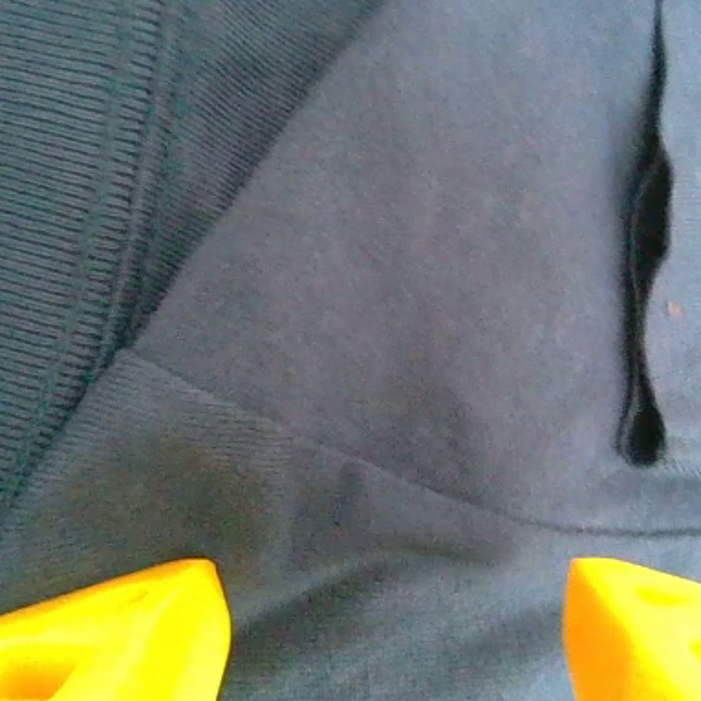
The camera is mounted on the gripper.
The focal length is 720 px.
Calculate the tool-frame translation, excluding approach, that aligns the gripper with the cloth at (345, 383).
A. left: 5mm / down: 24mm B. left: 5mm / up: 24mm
B
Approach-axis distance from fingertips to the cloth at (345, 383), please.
13mm
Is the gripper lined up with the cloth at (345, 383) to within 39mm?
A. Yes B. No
A
